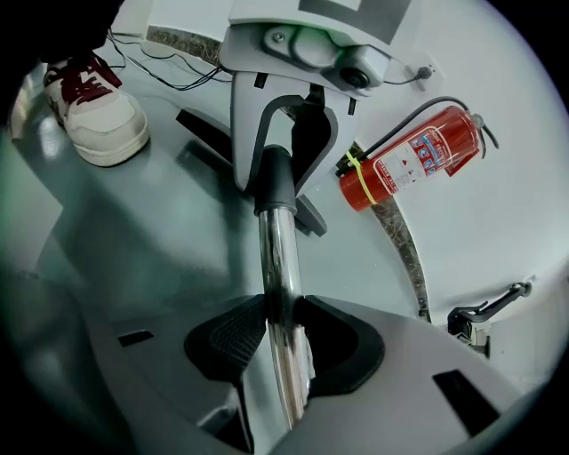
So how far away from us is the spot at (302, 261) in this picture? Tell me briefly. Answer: Depth: 21.3 centimetres.
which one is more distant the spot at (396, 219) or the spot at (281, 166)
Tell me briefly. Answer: The spot at (396, 219).
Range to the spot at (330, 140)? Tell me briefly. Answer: 10.2 centimetres.
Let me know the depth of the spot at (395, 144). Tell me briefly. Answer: Somewhere near 25.8 centimetres.
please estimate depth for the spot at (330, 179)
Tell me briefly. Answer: 36.8 centimetres.
